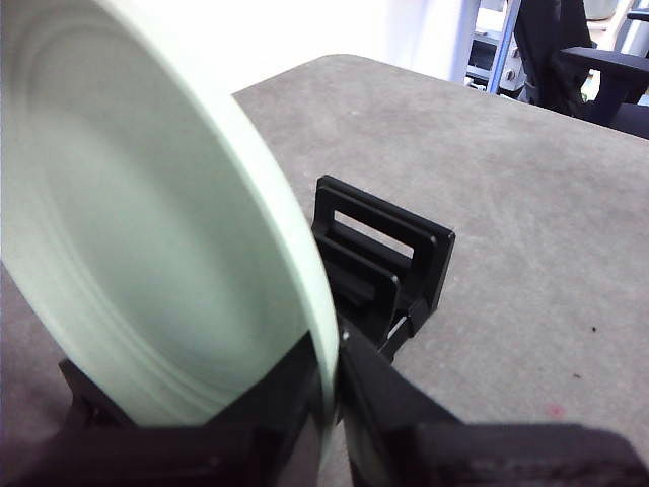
Find the real distance, not the image one, between the spot at pixel [336, 349] and the spot at pixel [618, 293]. Use mm. Answer in a sentence.

The vector from the spot at pixel [336, 349] to the spot at pixel [618, 293] has a length of 370 mm.

Less than 2600 mm between the lens and the spot at pixel [576, 29]?

yes

i need the depth for the spot at pixel [69, 431]
Use mm. Answer in a sentence.

The depth of the spot at pixel [69, 431] is 253 mm.

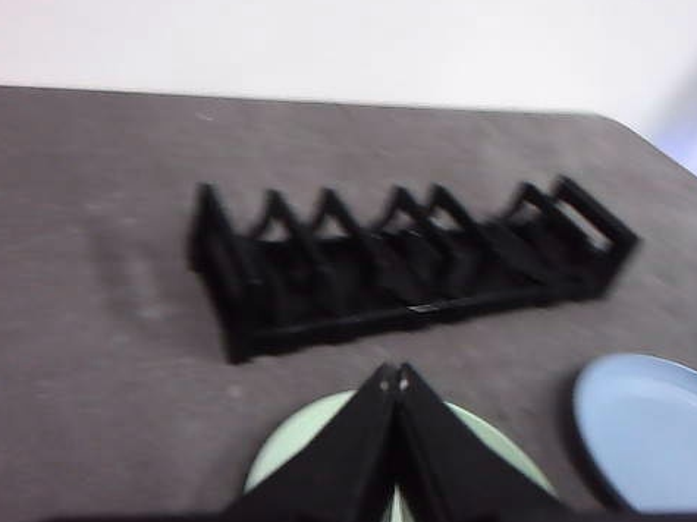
Find the real distance, not the image one, between the spot at pixel [614, 41] and the spot at pixel [289, 283]. Use mm. Answer in a sentence.

The vector from the spot at pixel [614, 41] to the spot at pixel [289, 283] has a length of 792 mm.

Less than 800 mm between the lens and the spot at pixel [592, 458]?

yes

i need the depth for the spot at pixel [115, 327]
Use mm. Answer in a sentence.

The depth of the spot at pixel [115, 327] is 481 mm.

